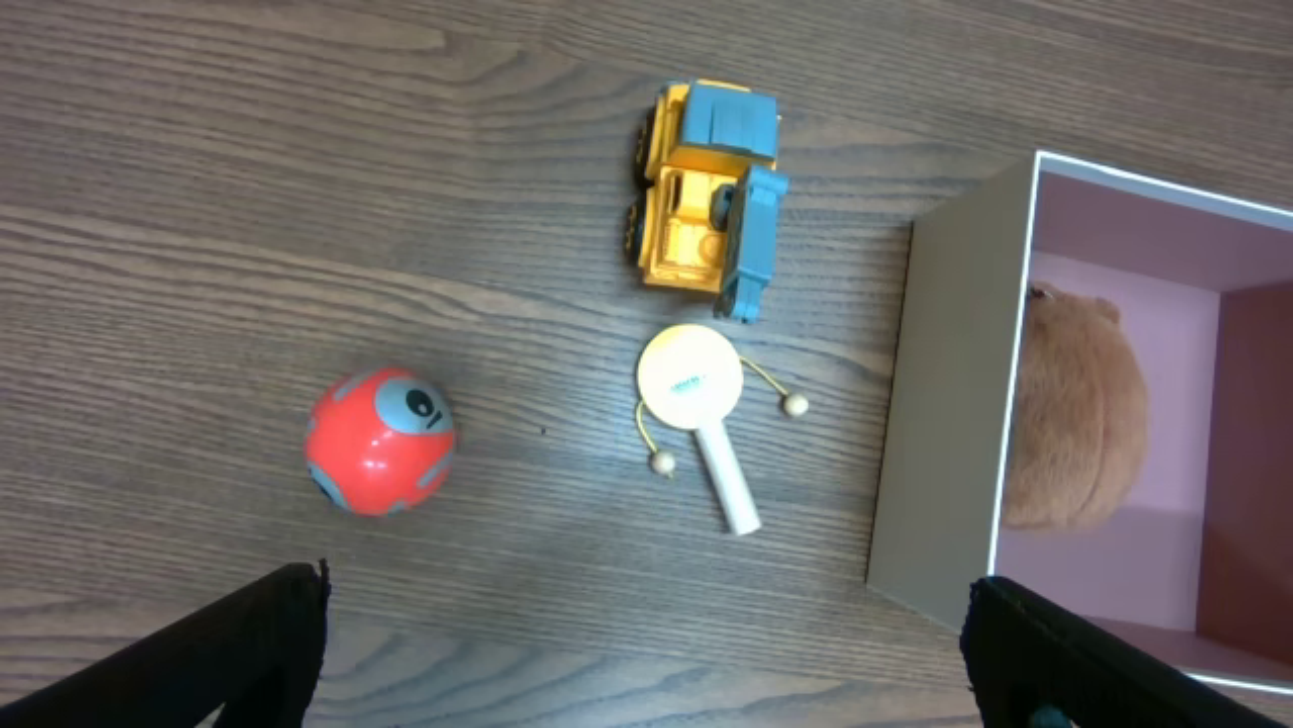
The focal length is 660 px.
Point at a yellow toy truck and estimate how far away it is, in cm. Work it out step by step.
Location: (708, 209)
Edges: (691, 287), (727, 86)
Span in the image = √((727 - 691)² + (287 - 86)²) = 204 px
Real span ≈ 8.4 cm
Depth = focal length × real span / span in the image = 660 × 8.4 / 204 = 27.2 cm
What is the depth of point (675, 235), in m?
0.273
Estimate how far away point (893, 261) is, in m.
0.345
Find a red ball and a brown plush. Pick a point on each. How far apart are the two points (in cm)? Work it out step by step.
Red ball: pixel (378, 435), depth ≈ 24.6 cm
Brown plush: pixel (1079, 427), depth ≈ 25.9 cm
Gap in the image plane ≈ 27.3 cm
Depth gap = 25.9 - 24.6 = 1.3 cm
Straight-line distance = √(gap in the image plane² + depth gap²) = √(27.3² + 1.3²) = 27.3 cm
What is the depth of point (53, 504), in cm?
28.0
